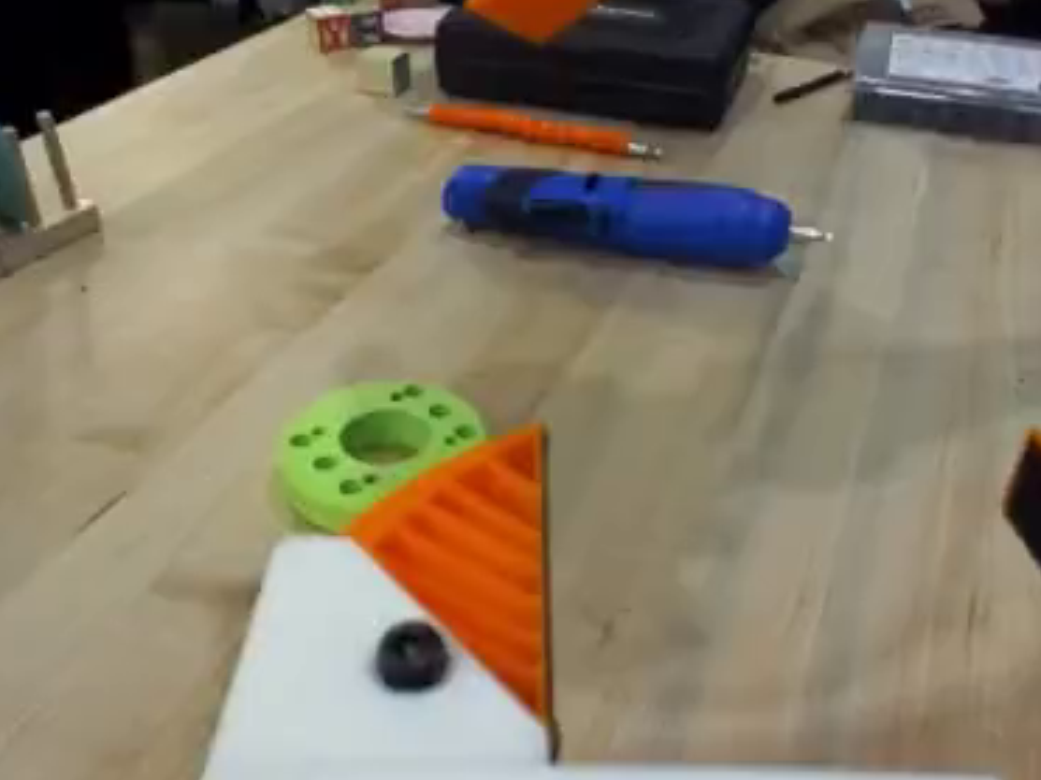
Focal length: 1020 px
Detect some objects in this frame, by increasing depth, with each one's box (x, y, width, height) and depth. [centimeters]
- green plastic ring: [275, 382, 210, 151], 44.5 cm
- blue electric screwdriver: [443, 166, 388, 103], 58.0 cm
- orange pencil: [410, 104, 252, 56], 75.1 cm
- wooden toy block: [356, 48, 54, 47], 81.3 cm
- wooden toy block: [306, 6, 48, 47], 90.0 cm
- wooden toy block: [351, 6, 33, 42], 91.7 cm

